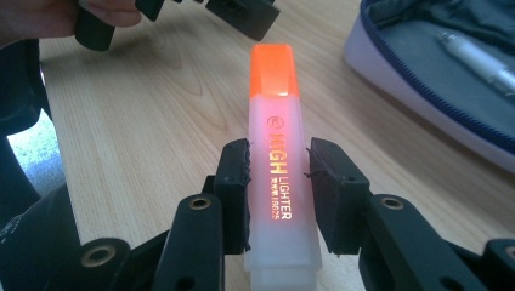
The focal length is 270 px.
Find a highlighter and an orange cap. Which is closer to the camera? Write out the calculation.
Highlighter: pixel (283, 260), depth ~ 7.8 cm
Orange cap: pixel (272, 63), depth ~ 13.6 cm
Comparison: 7.8 < 13.6
Answer: highlighter
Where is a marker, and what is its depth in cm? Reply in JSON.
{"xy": [491, 69], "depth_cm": 16.7}
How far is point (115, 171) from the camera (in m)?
0.159
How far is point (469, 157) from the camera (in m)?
0.147
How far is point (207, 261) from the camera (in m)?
0.051
